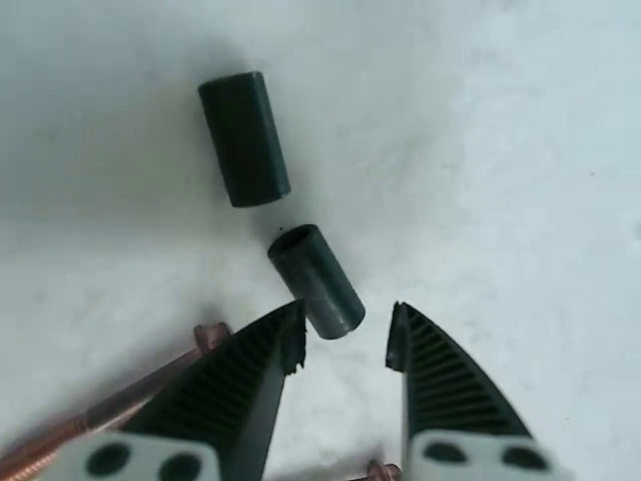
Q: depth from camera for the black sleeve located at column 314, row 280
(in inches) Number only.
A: 5.5
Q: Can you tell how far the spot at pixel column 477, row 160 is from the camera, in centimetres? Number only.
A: 17.3
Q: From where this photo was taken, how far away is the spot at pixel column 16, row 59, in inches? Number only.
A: 4.3
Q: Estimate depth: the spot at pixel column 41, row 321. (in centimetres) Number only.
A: 12.3
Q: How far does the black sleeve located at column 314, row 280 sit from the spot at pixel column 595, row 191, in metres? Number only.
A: 0.146
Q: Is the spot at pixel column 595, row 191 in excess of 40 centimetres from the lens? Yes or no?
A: no
